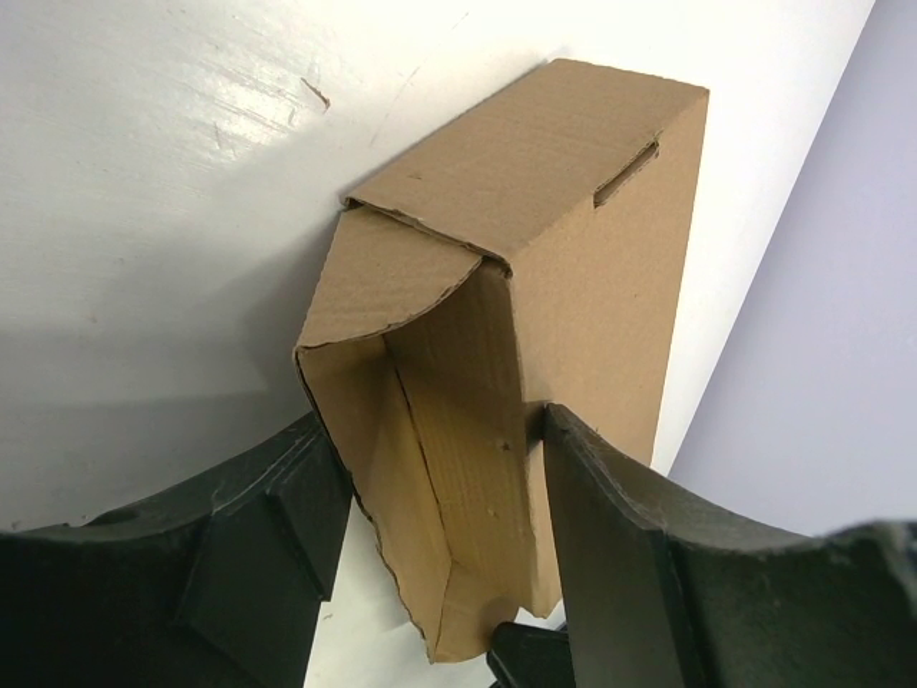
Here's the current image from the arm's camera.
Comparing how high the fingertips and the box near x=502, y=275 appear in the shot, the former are lower.
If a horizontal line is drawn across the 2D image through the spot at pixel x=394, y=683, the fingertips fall above it.
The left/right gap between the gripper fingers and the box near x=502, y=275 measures 0.5 inches right.
